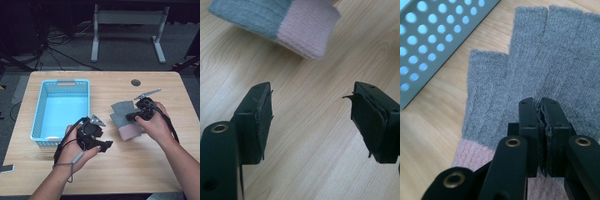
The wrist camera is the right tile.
[INFO] which farther the point at column 406, row 110 or the grey glove near column 563, row 62: the point at column 406, row 110
[INFO] the point at column 475, row 36 depth estimate: 9.5 inches
[INFO] the point at column 565, row 103 or the point at column 432, row 111 in front: the point at column 565, row 103
[INFO] depth to the point at column 592, row 106: 5.1 inches
[INFO] camera depth of the point at column 457, row 83: 8.8 inches
[INFO] spatial distance the grey glove near column 563, row 62 to the point at column 406, row 110: 7.6 inches
[INFO] camera range to the point at column 595, row 79: 5.1 inches
